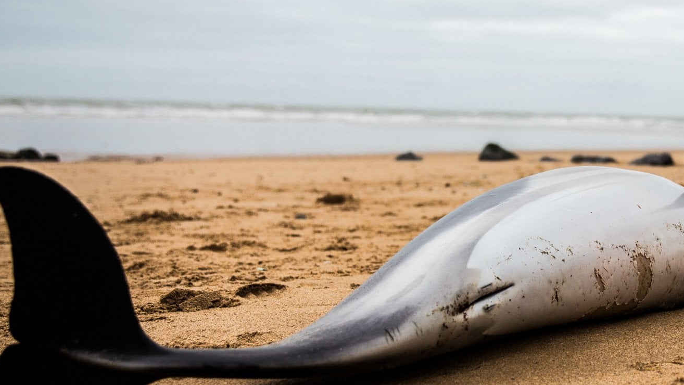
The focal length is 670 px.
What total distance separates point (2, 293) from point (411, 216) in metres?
3.62

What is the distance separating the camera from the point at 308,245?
5.11 meters

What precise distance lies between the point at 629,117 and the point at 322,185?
163ft

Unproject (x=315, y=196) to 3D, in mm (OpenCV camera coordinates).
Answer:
(-309, 48, 7848)

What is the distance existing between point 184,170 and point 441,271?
9.18 metres

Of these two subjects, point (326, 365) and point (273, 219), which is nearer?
point (326, 365)

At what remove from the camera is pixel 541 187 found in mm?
2962

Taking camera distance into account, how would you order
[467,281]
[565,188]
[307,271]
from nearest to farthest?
[467,281]
[565,188]
[307,271]

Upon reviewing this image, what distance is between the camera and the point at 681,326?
2.90m

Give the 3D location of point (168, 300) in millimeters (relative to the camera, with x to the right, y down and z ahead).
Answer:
(-905, 567, 3557)

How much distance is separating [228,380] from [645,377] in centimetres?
152

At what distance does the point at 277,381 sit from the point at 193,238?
10.3ft

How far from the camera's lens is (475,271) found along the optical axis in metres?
2.43

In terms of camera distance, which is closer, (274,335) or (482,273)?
(482,273)

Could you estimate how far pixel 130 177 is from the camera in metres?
9.92

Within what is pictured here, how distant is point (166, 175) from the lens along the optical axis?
1023 cm

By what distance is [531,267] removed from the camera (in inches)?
98.7

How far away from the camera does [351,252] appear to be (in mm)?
4816

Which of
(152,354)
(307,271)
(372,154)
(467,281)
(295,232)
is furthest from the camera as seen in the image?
(372,154)

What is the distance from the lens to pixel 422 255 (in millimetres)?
2551

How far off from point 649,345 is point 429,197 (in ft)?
16.2

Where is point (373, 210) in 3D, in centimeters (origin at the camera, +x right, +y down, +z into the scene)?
(32, 19, 671)

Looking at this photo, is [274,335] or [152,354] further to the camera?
[274,335]
